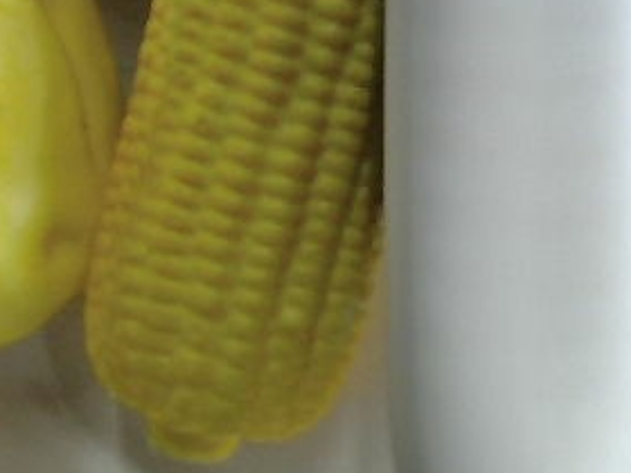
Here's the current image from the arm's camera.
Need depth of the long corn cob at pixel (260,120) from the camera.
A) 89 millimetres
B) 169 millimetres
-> B
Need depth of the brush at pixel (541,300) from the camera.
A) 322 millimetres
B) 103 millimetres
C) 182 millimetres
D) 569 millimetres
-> B
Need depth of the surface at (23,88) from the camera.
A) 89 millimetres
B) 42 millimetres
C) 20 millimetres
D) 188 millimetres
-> D
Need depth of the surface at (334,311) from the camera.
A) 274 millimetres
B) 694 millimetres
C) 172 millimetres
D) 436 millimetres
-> C
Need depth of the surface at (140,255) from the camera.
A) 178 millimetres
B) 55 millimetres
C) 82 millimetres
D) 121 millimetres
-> A
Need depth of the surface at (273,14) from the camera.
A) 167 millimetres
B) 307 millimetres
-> A
